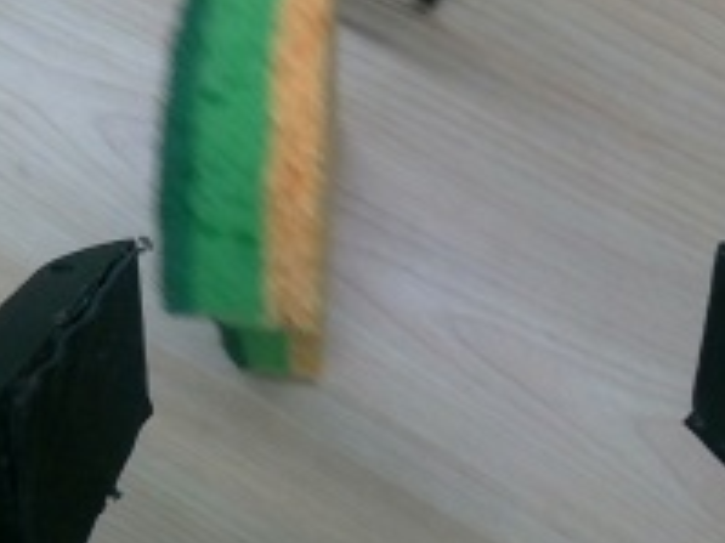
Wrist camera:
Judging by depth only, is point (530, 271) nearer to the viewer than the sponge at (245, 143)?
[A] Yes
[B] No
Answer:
[B] No
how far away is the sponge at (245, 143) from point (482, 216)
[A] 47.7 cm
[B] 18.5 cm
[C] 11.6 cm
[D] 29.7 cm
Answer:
[C] 11.6 cm
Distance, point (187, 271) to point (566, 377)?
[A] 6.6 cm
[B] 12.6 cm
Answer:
[B] 12.6 cm
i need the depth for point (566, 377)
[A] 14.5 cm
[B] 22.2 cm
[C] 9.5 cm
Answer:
[B] 22.2 cm
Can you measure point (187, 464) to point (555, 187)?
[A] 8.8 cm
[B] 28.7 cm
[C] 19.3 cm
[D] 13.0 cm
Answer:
[D] 13.0 cm
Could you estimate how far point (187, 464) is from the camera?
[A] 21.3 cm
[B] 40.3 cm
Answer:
[A] 21.3 cm
